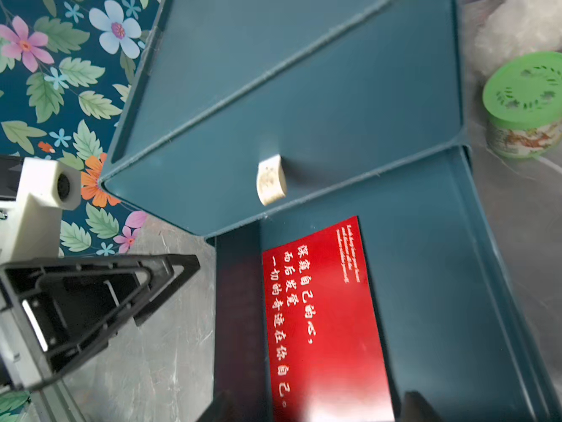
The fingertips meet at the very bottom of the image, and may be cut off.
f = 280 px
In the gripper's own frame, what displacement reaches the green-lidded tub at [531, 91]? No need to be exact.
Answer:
right 19 centimeters / up 9 centimeters / forward 20 centimeters
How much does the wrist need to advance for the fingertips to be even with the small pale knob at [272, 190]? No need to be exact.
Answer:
7 centimeters
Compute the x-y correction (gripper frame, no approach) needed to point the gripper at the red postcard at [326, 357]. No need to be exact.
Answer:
right 2 centimeters / down 8 centimeters
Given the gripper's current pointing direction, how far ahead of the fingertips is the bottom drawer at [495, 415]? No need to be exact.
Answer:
4 centimeters
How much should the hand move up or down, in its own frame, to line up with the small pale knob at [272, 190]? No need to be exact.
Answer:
up 5 centimeters
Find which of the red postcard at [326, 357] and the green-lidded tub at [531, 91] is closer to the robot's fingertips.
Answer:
the red postcard
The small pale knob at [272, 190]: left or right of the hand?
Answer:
left
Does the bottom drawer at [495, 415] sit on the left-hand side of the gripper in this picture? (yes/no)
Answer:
no
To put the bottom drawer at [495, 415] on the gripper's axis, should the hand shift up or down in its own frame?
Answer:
down
